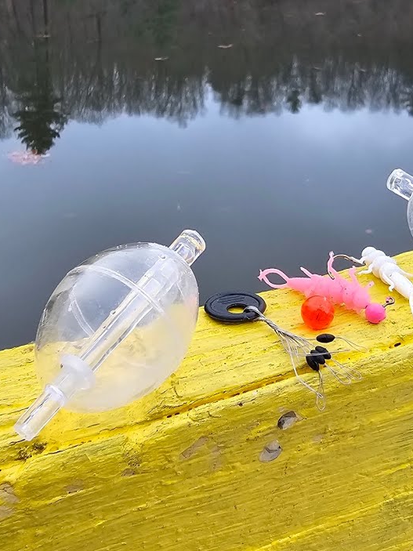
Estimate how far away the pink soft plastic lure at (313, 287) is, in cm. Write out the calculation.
Edge pixels: (260, 272), (386, 317)
Real size ≈ 4.1 cm
Size in the image = sqrt((386 - 260)^2 + (317 - 272)^2) = 134 px
Focal length ≈ 640 px
Distance = focal length * real size / size in the image = 640 * 4.1 / 134 = 19.6 cm
